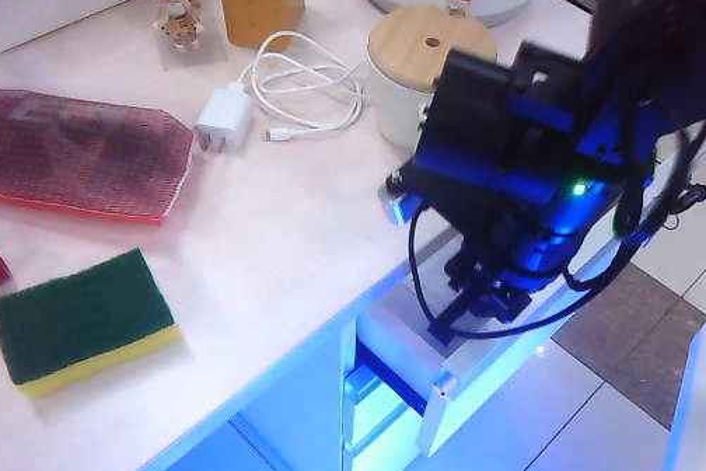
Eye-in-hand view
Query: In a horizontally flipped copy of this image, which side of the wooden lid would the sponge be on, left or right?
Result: right
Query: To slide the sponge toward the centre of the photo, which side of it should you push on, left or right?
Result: left
